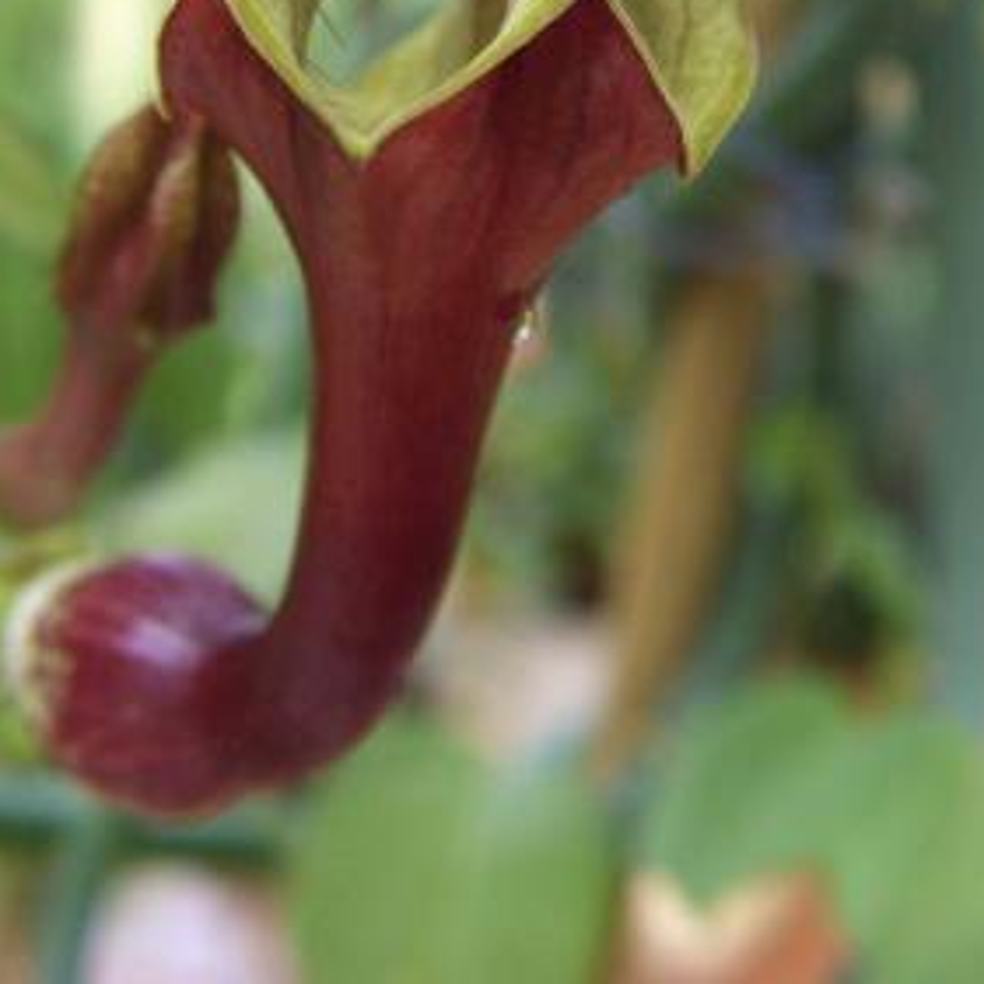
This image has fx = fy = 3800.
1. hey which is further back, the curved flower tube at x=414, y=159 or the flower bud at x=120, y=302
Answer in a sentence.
Given the curved flower tube at x=414, y=159 and the flower bud at x=120, y=302, the farther one from the lens is the flower bud.
